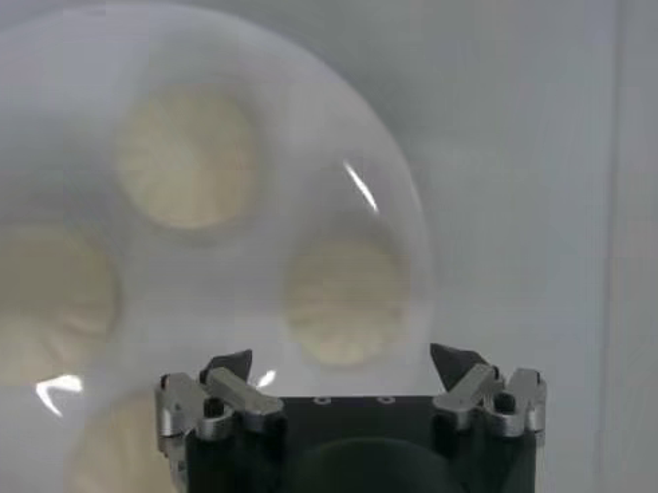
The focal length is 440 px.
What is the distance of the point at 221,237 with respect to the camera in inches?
10.58

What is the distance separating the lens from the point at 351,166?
0.28 metres

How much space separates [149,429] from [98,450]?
2.8 centimetres

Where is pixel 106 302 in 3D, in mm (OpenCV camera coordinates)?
(-125, 31, 244)

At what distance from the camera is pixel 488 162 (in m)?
0.34

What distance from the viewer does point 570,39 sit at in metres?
0.37

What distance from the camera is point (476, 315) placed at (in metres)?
0.34

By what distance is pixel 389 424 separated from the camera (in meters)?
0.15

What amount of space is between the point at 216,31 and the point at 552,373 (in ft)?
1.19

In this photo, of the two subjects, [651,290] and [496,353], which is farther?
[651,290]

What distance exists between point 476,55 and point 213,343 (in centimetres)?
28.2

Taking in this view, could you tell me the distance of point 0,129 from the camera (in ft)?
0.72

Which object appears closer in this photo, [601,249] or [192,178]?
[192,178]

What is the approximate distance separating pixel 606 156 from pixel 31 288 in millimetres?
442

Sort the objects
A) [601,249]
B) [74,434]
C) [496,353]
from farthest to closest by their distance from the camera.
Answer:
[601,249] → [496,353] → [74,434]

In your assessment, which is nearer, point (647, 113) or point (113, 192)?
point (113, 192)

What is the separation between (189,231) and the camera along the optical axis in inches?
10.29

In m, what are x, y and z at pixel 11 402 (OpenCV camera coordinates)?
(-0.168, 0.082, 0.227)

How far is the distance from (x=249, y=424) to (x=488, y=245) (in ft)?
0.84

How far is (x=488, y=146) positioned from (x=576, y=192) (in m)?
0.10

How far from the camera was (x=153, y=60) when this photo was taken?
0.24 m

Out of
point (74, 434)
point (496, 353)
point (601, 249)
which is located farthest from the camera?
point (601, 249)

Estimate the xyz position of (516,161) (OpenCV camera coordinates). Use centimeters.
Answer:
(14.9, -6.7, 35.3)
